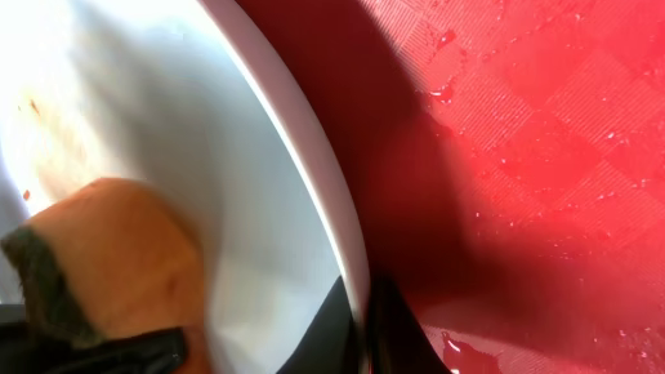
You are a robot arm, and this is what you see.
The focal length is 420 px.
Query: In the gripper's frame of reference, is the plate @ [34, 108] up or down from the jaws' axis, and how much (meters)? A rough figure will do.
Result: 0.02 up
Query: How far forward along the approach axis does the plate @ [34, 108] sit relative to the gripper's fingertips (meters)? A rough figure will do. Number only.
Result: 0.06
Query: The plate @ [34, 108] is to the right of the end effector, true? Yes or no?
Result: No.
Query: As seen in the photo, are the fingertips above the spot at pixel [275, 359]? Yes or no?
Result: Yes.
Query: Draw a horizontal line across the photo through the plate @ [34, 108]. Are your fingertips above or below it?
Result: Below.
